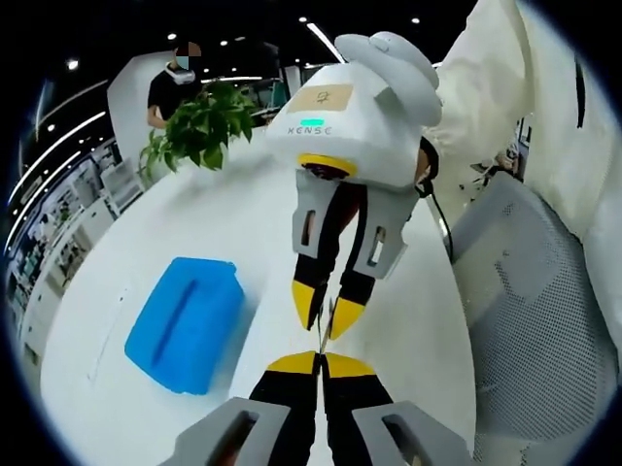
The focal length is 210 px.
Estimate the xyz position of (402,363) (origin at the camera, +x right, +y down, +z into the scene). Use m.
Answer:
(0.083, 0.116, 0.180)

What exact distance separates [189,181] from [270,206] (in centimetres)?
50.8

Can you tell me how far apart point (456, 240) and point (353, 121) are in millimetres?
308

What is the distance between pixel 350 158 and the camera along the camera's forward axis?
0.231 feet

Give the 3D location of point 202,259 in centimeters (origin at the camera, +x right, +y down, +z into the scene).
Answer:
(-16.0, 1.1, 24.1)

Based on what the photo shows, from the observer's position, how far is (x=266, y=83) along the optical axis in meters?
3.90

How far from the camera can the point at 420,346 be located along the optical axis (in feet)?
0.62

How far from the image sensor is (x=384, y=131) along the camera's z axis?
65mm

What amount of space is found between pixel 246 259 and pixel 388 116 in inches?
11.54

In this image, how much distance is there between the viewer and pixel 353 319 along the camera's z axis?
144 millimetres

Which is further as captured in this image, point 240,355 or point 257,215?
point 257,215

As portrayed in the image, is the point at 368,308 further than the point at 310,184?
Yes

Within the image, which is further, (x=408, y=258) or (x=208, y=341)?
(x=408, y=258)

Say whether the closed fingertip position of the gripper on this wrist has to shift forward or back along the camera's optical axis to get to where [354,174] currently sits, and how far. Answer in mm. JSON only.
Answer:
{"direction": "back", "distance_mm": 34}

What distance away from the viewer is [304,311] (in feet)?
0.53

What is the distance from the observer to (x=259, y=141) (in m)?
0.94

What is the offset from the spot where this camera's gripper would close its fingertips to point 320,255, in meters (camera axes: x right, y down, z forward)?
(-0.005, -0.056, 0.029)

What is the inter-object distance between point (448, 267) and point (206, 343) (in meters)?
0.33

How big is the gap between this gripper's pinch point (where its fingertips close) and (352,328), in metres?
0.11

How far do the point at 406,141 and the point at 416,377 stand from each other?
207 millimetres

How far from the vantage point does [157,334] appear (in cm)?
19.6

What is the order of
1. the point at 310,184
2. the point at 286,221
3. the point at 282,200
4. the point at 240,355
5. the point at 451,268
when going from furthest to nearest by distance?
the point at 282,200 > the point at 286,221 > the point at 451,268 > the point at 240,355 > the point at 310,184

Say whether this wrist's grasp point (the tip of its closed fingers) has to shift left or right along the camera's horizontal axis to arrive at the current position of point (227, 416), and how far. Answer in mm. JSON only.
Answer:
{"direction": "left", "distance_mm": 33}

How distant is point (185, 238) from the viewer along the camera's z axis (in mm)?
372

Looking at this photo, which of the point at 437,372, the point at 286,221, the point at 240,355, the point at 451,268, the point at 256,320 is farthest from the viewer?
the point at 286,221

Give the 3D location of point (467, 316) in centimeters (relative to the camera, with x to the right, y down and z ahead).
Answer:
(19.3, 8.7, 21.4)

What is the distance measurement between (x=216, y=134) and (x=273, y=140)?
50.3cm
